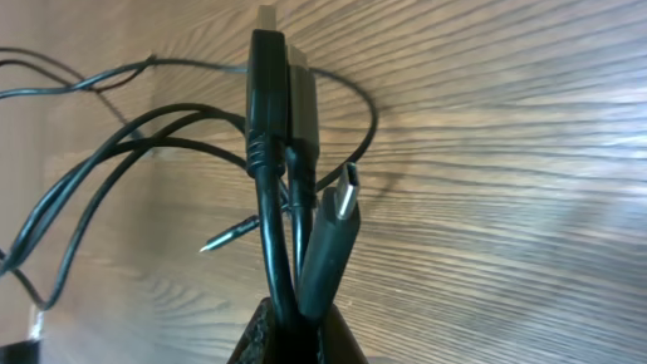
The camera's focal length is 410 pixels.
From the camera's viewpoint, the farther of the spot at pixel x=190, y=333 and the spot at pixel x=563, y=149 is the spot at pixel x=190, y=333.
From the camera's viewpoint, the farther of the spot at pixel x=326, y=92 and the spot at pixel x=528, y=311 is the spot at pixel x=326, y=92.
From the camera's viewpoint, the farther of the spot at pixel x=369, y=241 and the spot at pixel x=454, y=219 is the spot at pixel x=369, y=241.
